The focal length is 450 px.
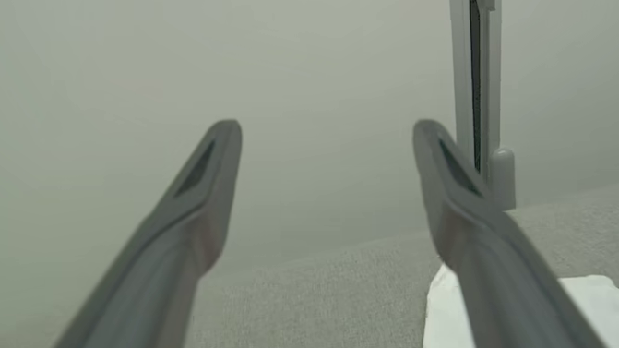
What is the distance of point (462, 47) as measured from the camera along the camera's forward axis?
0.625 m

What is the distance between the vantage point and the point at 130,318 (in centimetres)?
6.4

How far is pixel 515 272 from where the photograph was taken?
0.070 meters

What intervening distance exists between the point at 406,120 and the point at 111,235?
0.487 m

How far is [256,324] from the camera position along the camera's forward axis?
34.5 centimetres

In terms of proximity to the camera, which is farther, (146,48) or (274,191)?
(274,191)

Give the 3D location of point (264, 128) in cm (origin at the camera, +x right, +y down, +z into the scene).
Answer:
(-6.5, -6.8, 65.6)

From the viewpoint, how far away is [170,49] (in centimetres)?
59.4

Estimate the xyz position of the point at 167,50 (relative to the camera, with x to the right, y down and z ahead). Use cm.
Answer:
(-18.9, -16.7, 59.5)

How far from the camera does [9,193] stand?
2.199ft

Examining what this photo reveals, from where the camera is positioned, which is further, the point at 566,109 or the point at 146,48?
the point at 566,109

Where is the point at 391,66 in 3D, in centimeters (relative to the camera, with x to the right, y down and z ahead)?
(12.0, -15.8, 62.7)

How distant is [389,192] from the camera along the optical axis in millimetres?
722

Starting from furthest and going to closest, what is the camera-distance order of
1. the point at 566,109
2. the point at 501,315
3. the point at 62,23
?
1. the point at 566,109
2. the point at 62,23
3. the point at 501,315

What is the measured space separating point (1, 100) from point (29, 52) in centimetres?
8.1

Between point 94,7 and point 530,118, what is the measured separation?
66.0cm

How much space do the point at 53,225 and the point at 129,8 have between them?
13.90 inches

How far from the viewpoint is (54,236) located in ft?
2.321

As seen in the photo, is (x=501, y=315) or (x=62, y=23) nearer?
(x=501, y=315)

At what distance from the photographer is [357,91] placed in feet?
2.103

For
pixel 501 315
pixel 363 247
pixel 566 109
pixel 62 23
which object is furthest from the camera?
pixel 566 109

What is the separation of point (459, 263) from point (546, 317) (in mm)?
19

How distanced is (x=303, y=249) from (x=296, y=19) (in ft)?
1.218
